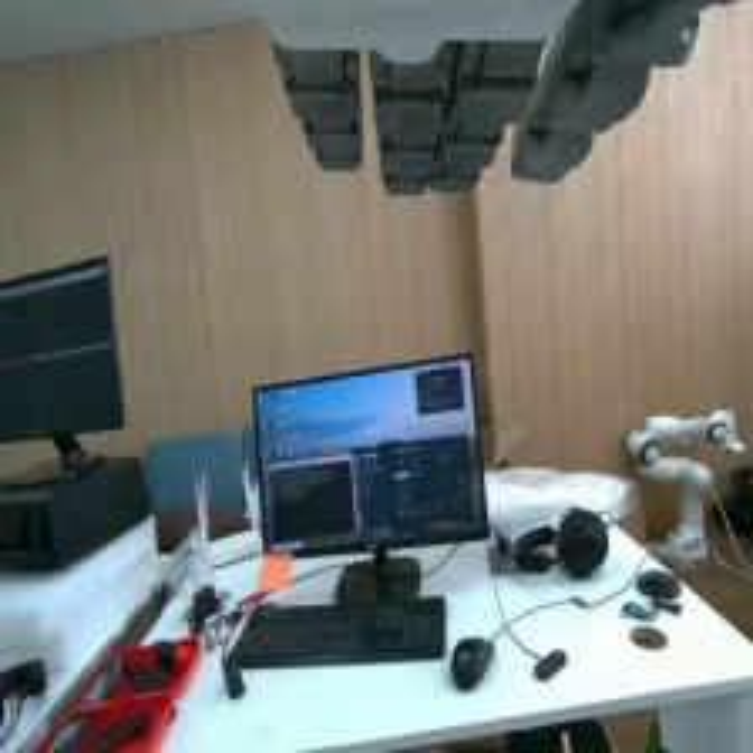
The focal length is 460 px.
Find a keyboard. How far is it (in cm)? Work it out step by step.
Pixel: (391, 630)
Endpoints: (239, 639), (444, 628)
Apparent size = √((444 − 239)² + (639 − 628)²) = 205 px
Real size ≈ 43.5 cm
Distance from the camera = focal length × real size ÷ apparent size = 460 × 43.5 ÷ 205 = 97.6 cm
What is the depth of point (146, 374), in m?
2.891
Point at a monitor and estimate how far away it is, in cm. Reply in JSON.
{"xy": [58, 347], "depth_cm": 119.0}
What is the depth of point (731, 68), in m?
2.563
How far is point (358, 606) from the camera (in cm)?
102.0
